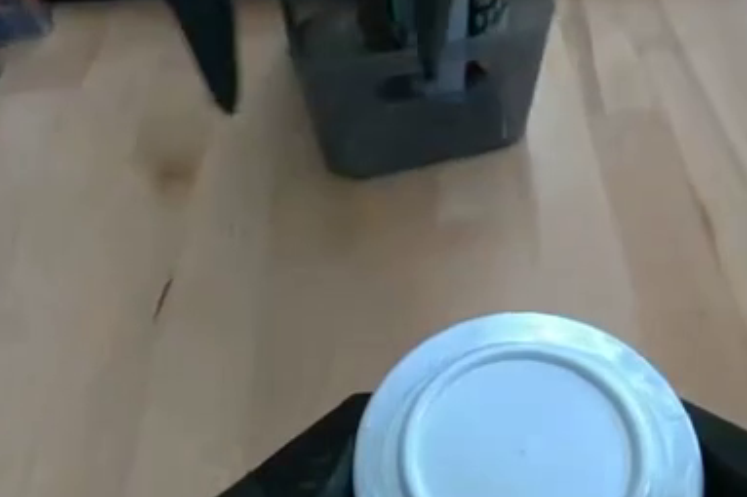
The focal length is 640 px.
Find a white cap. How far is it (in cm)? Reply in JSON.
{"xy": [529, 476], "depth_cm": 8.0}
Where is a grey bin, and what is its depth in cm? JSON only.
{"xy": [391, 129], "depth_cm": 33.8}
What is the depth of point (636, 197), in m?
0.354
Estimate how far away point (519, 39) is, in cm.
31.9
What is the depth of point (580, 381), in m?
0.087
